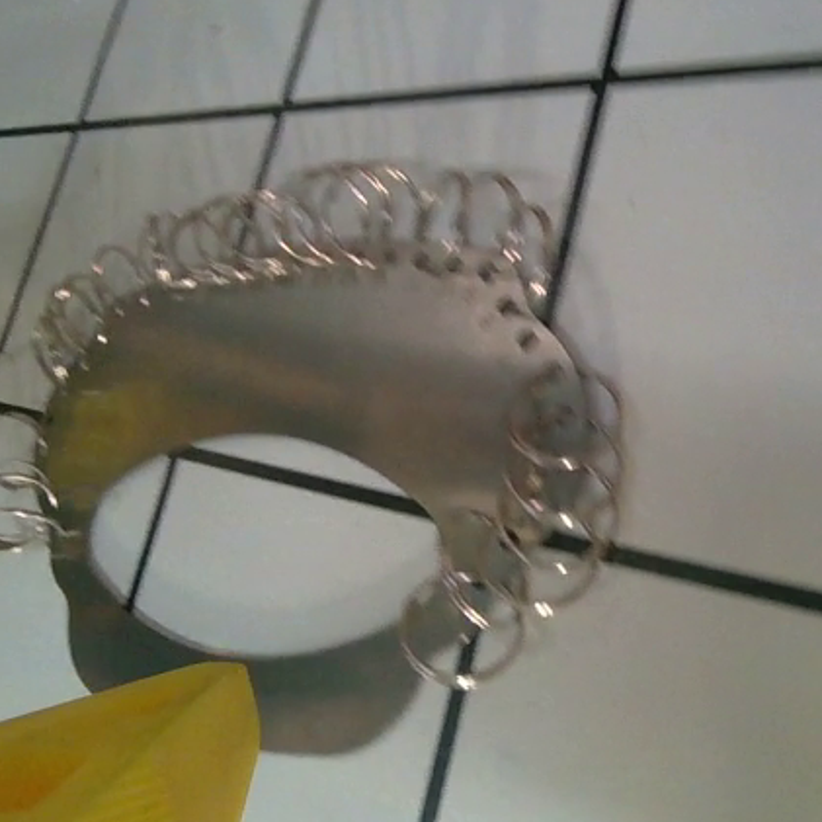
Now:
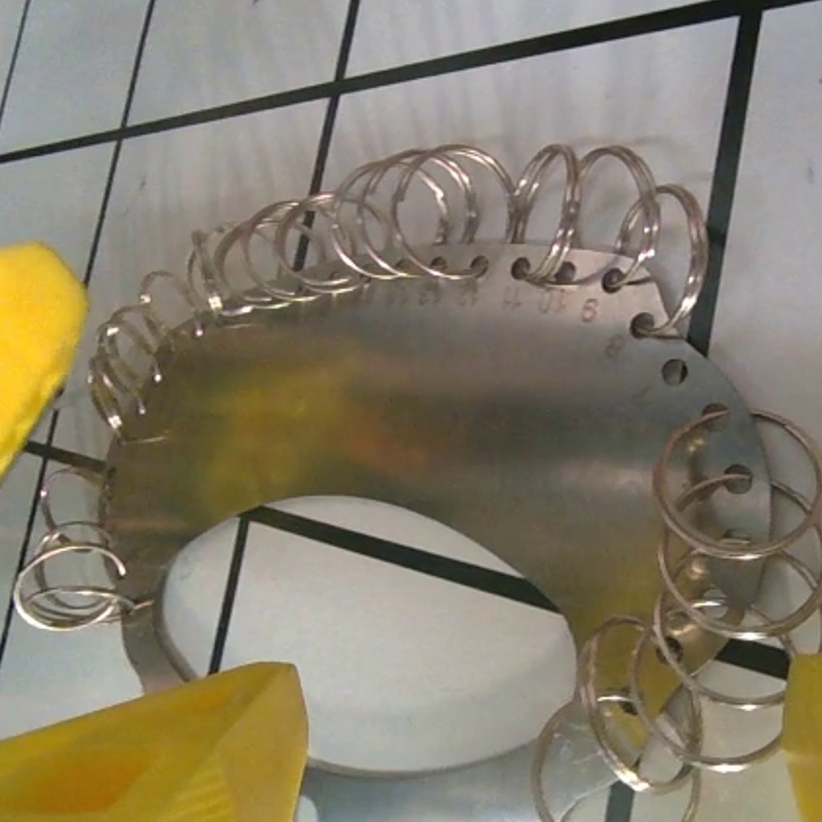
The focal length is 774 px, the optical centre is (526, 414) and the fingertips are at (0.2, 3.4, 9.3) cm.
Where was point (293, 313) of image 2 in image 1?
[232, 287]
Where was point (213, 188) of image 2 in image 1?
[165, 180]
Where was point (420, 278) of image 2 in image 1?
[342, 263]
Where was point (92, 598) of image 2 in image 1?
[22, 527]
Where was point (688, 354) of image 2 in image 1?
[538, 329]
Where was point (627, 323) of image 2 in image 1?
[497, 304]
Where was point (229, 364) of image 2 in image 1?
[170, 327]
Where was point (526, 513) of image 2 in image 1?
[410, 445]
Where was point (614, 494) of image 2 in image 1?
[477, 430]
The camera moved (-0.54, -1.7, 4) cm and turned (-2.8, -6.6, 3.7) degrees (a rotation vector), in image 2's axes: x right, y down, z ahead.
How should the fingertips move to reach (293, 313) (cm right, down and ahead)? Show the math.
In image 1: (232, 287)
Lens distortion: small
Without the rotation = (232, 287) rotated by (2.8, 6.6, -3.7) degrees = (320, 269)
Parallax in y = 269 - 313 = -44 px
Pixels from centre = 269 - 414 = -145 px
Depth = (focal length * move down - pixels from centre * move ahead) / parallax = (774 * (-1.7) - (-145) * 4) / (-44) = (-1315.8 - (-580)) / (-44) = -735.8 / (-44) = 16.7 cm
Right of the camera = (x - centre x) * depth / focal length = (293 - 526) * 16.7 / 774 = -5.0 cm
Down from the camera = (y - centre y) * depth / focal length = (313 - 414) * 16.7 / 774 = -2.2 cm
Offset = (right, down, depth) - fingertips = (-5.0, -2.2, 16.7) - (0.2, 3.4, 9.3) = (-5.2, -5.6, 7.4) cm
Would closing now pinch that exact spot? no
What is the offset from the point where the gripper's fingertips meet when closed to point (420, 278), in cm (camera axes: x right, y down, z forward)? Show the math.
In image 1: (342, 263)
Lens distortion: small
Without the rotation = (342, 263) rotated by (2.8, 6.6, -3.7) degrees = (422, 236)
Parallax in y = 236 - 278 = -42 px
Pixels from centre = 236 - 414 = -178 px
Depth = (focal length * move down - pixels from centre * move ahead) / parallax = (774 * (-1.7) - (-178) * 4) / (-42) = (-1315.8 - (-712)) / (-42) = -603.8 / (-42) = 14.4 cm
Right of the camera = (x - centre x) * depth / focal length = (420 - 526) * 14.4 / 774 = -2.0 cm
Down from the camera = (y - centre y) * depth / focal length = (278 - 414) * 14.4 / 774 = -2.5 cm
Offset = (right, down, depth) - fingertips = (-2.0, -2.5, 14.4) - (0.2, 3.4, 9.3) = (-2.2, -5.9, 5.1) cm
Would closing now pinch that exact spot? no
